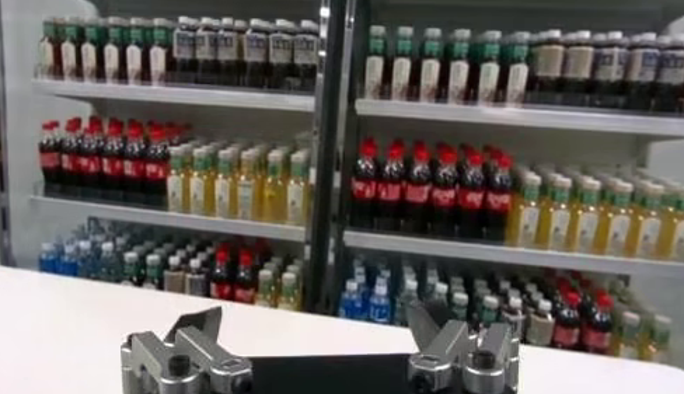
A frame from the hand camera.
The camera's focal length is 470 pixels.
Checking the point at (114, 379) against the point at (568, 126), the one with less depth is the point at (114, 379).
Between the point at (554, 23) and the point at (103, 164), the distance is 5ft.
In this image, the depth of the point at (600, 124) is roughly 4ft.
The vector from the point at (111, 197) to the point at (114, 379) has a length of 4ft.
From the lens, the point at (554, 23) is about 5ft away.
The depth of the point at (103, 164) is 4ft.
